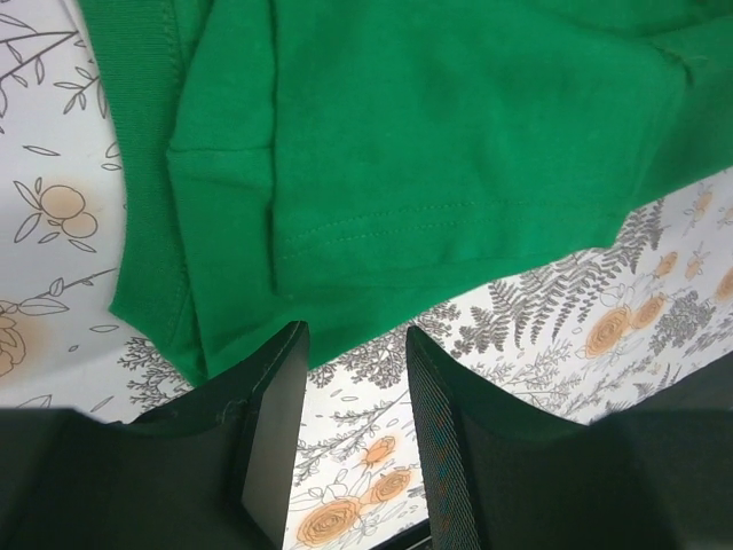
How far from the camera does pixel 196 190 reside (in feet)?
0.408

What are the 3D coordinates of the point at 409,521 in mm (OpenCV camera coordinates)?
(36, 166, 305)

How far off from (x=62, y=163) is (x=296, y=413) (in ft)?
0.298

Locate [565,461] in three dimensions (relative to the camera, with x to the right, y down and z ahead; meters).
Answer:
(0.019, 0.017, 0.041)

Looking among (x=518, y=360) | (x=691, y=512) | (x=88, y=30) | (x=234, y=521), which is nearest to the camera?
(x=691, y=512)

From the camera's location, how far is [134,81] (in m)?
0.112

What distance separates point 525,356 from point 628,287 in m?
0.084

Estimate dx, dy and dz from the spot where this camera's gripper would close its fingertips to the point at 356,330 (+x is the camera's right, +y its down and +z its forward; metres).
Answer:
(0.001, 0.000, 0.011)

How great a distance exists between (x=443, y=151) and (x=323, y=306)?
0.065 meters

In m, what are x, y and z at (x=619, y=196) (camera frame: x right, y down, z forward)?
(0.118, -0.037, 0.200)

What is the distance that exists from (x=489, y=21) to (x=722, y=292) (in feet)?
1.154

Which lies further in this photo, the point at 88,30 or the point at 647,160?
the point at 647,160

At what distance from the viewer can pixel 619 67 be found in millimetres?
157

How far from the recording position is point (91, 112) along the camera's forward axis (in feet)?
0.374

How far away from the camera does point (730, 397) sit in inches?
20.21

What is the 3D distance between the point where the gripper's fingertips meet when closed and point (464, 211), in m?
0.058

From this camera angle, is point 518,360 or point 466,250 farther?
point 518,360

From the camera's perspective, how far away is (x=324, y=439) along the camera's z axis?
0.722 feet

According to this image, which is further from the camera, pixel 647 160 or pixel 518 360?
pixel 518 360

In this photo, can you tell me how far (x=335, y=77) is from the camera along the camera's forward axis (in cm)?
12.4

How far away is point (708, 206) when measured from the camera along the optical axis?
0.912ft

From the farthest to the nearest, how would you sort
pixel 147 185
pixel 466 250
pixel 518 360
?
pixel 518 360 → pixel 466 250 → pixel 147 185

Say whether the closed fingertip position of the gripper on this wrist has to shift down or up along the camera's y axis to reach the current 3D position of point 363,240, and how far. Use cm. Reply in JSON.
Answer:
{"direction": "up", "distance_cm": 3.1}

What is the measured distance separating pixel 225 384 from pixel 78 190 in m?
0.073

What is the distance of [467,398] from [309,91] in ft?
0.296

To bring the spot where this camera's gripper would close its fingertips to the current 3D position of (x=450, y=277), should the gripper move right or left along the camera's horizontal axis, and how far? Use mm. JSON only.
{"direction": "right", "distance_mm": 35}

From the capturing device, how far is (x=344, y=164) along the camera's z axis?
13.5 centimetres
